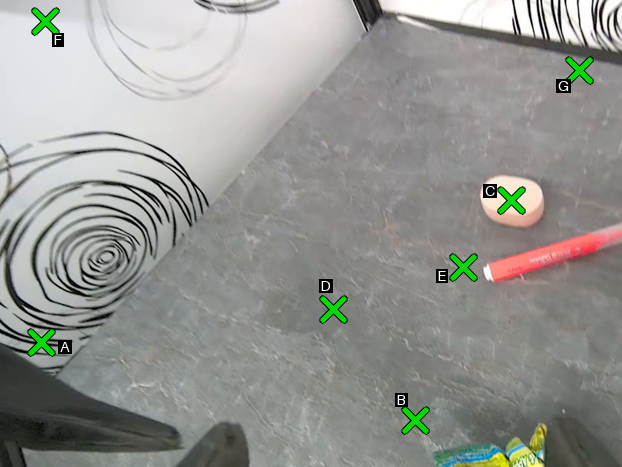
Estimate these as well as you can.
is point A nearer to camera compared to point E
No
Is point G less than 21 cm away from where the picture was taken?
No
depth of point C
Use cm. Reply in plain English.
About 39.0 cm.
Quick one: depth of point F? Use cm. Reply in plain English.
52.4 cm.
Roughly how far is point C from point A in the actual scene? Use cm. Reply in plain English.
About 61.7 cm, straight-line.
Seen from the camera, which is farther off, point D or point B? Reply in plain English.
Point D sits farther back.
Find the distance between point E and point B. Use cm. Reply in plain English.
Around 13.4 cm, point to point.
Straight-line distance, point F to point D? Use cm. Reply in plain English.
I get 42.5 cm.
